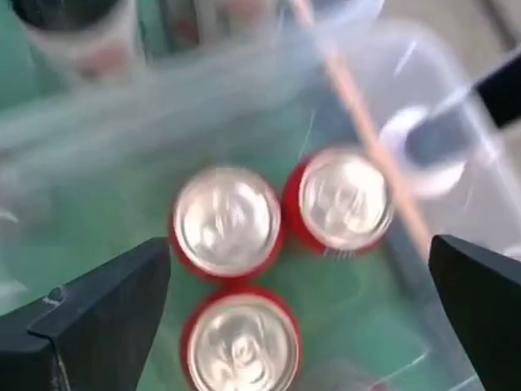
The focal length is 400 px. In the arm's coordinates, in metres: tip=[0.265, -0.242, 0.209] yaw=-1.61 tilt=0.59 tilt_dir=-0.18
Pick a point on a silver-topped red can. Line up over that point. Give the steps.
Silver-topped red can: pixel (338, 210)
Going straight down, the gripper lands at: (272, 272)
Gap right in the picture: about 0.036 m
Gap up in the picture: about 0.033 m
Picture right, in the arm's axes = (cos(yaw), sin(yaw)) = (cos(-1.61), sin(-1.61)) = (-0.039, -0.999)
Picture up, in the arm's axes = (-sin(yaw), cos(yaw)) = (0.999, -0.039)
Move = gap right * picture right + gap up * picture up = 0.036 * (-0.039, -0.999) + 0.033 * (0.999, -0.039) = (0.032, -0.037) m
Goal = tip + move = (0.265, -0.242) + (0.032, -0.037) = (0.297, -0.279) m
Length of the move = sqrt(0.032^2 + (-0.037)^2) = 0.049 m
Lined up to begin with (within 0.02 m)? 0.049 >= 0.02, so no
